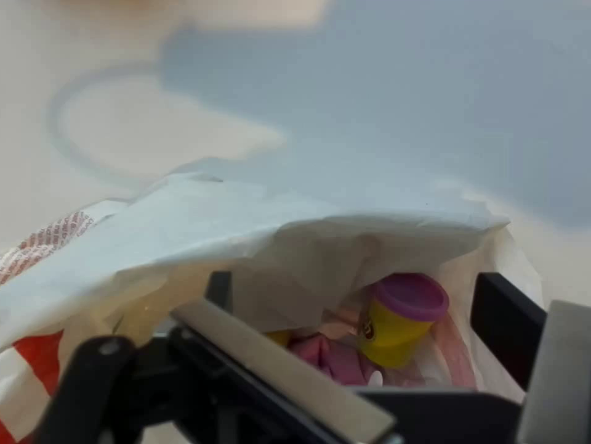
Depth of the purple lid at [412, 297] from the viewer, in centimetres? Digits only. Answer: 27.1
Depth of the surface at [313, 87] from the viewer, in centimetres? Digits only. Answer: 28.3
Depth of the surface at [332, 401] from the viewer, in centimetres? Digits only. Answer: 8.0
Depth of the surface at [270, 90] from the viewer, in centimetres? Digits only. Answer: 28.4
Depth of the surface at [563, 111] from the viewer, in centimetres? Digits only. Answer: 28.1
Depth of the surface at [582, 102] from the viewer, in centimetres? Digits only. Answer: 27.9
